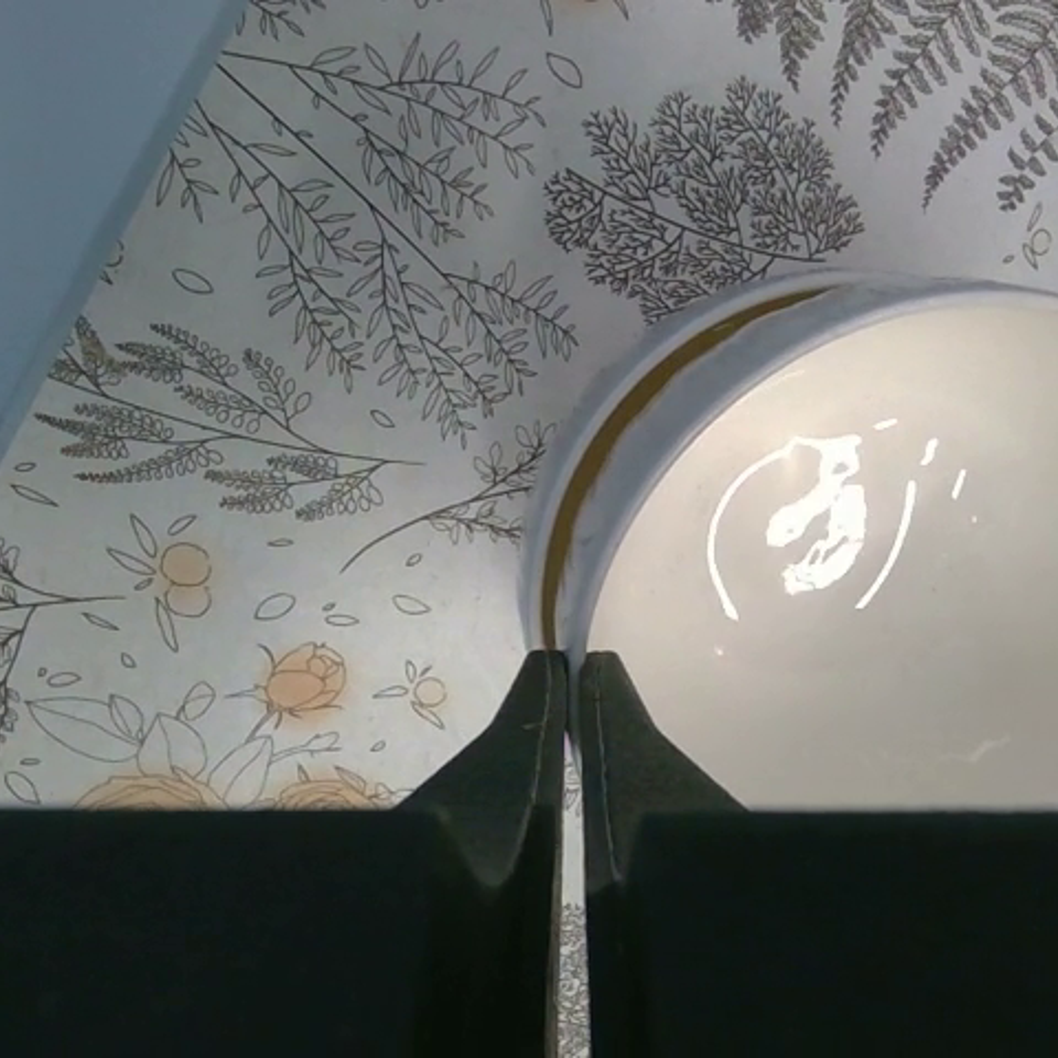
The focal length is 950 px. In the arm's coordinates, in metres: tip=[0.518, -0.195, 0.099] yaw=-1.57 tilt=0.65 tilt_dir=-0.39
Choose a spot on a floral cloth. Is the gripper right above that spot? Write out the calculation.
Floral cloth: pixel (470, 177)
Going straight down, the gripper lands at: (490, 526)
Error right in the picture ≈ -0.003 m
Error up in the picture ≈ 0.078 m
Picture right, in the arm's axes = (cos(yaw), sin(yaw)) = (cos(-1.57), sin(-1.57)) = (0.001, -1.000)
Picture up, in the arm's axes = (-sin(yaw), cos(yaw)) = (1.000, 0.001)
Move = error right × picture right + error up × picture up = -0.003 × (0.001, -1.000) + 0.078 × (1.000, 0.001) = (0.078, 0.003) m
Target = tip + move = (0.518, -0.195) + (0.078, 0.003) = (0.596, -0.192) m
Length of the move = √(0.078² + 0.003²) = 0.078 m
Lined up (within 0.02 m)? 0.078 ≥ 0.02, so no
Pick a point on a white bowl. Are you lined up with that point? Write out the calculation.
White bowl: pixel (891, 519)
Going straight down, the gripper lands at: (490, 526)
Error right in the picture ≈ 0.072 m
Error up in the picture ≈ 0.011 m
Picture right, in the arm's axes = (cos(yaw), sin(yaw)) = (cos(-1.57), sin(-1.57)) = (0.001, -1.000)
Picture up, in the arm's axes = (-sin(yaw), cos(yaw)) = (1.000, 0.001)
Move = error right × picture right + error up × picture up = 0.072 × (0.001, -1.000) + 0.011 × (1.000, 0.001) = (0.011, -0.072) m
Target = tip + move = (0.518, -0.195) + (0.011, -0.072) = (0.529, -0.267) m
Length of the move = √(0.011² + (-0.072)²) = 0.073 m
Lined up (within 0.02 m)? 0.073 ≥ 0.02, so no
